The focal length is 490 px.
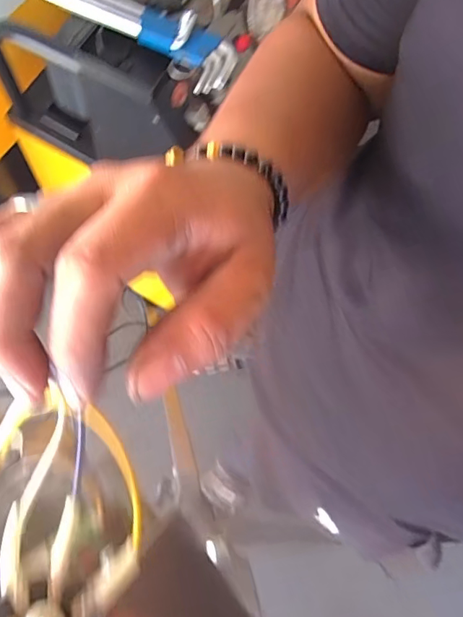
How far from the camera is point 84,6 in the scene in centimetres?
42.2

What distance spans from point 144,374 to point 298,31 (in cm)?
28.2

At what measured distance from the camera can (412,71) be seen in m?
0.241

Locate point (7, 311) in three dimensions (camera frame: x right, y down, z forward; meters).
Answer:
(-0.069, 0.001, 0.145)

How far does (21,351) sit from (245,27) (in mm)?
535

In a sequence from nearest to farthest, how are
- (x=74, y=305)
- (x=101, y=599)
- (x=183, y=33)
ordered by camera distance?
(x=74, y=305)
(x=101, y=599)
(x=183, y=33)

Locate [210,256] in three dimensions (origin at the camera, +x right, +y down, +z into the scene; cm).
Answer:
(-0.8, -2.0, 17.7)

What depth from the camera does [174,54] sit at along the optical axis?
0.439 m

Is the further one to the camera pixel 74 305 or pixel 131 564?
pixel 131 564

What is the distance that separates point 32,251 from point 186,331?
0.182 feet

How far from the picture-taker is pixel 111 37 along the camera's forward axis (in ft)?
1.454

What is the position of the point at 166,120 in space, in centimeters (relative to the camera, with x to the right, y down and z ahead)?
(-6.7, -19.8, 48.5)

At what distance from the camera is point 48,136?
2.161ft

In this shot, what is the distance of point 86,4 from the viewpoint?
421 millimetres

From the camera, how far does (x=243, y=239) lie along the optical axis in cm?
18.0

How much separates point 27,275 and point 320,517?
58.5 cm

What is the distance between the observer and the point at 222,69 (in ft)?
1.449

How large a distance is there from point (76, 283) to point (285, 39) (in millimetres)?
266

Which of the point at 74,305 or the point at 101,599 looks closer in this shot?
the point at 74,305

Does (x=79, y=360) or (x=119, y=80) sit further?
(x=119, y=80)

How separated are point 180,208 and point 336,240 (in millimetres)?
230

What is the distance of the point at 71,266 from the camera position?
0.140 meters

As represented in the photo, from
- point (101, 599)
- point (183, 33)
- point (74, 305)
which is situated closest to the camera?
point (74, 305)
